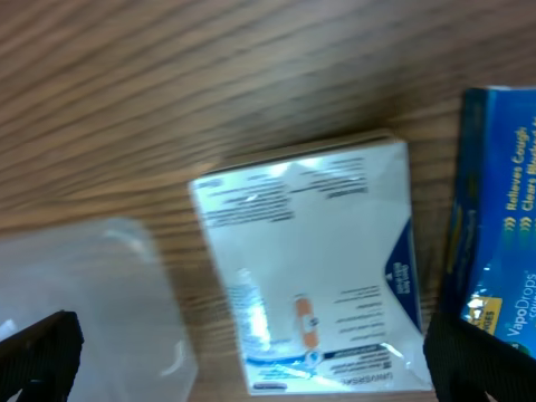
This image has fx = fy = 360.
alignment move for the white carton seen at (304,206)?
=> Right by 2.1 cm; up by 1.3 cm
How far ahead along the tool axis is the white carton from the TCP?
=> 5.0 cm
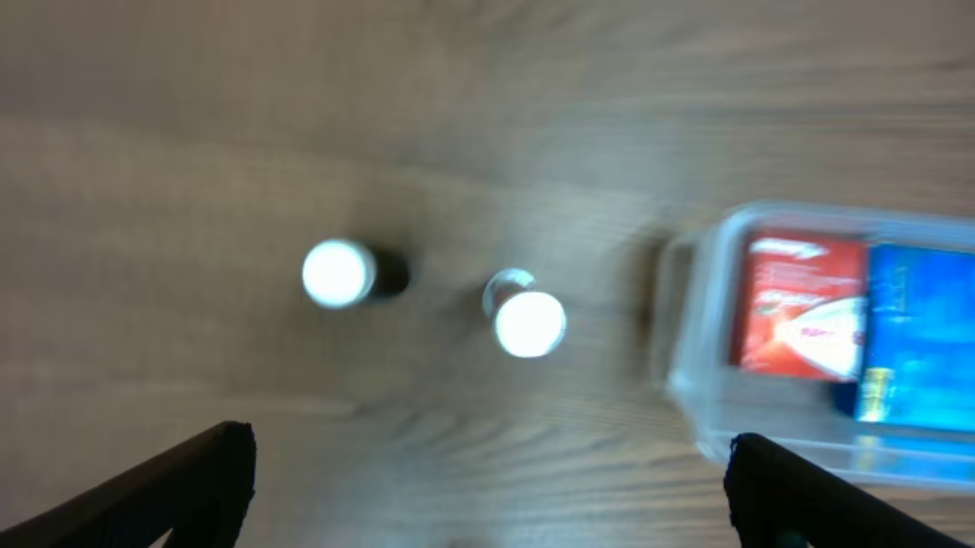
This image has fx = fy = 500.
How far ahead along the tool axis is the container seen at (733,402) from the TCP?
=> 19.7 cm
